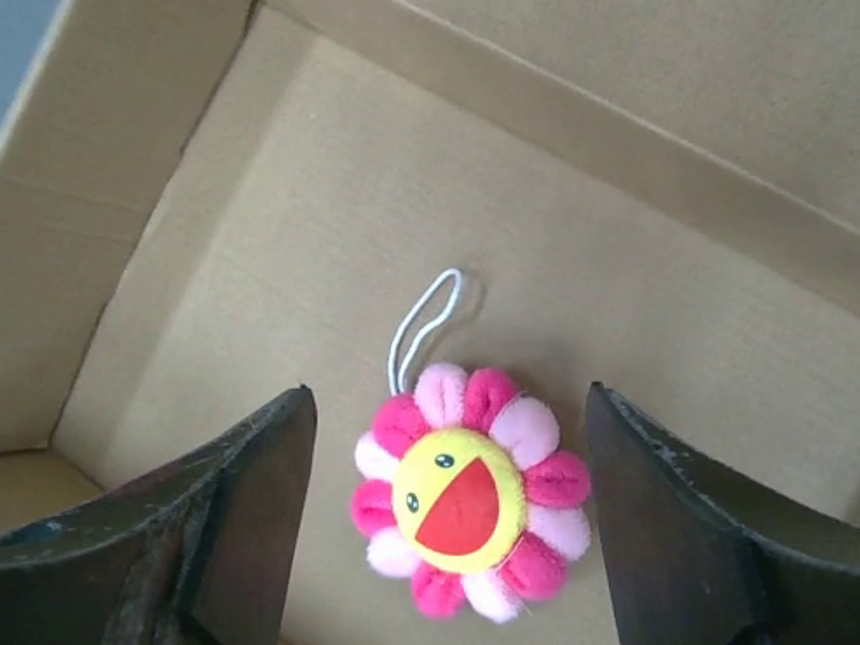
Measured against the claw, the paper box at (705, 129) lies right.
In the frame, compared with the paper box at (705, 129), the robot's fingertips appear lower.
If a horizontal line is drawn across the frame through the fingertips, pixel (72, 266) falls above it.
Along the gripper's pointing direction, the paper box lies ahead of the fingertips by 0.03 metres.
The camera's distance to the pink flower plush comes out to 0.19 metres.
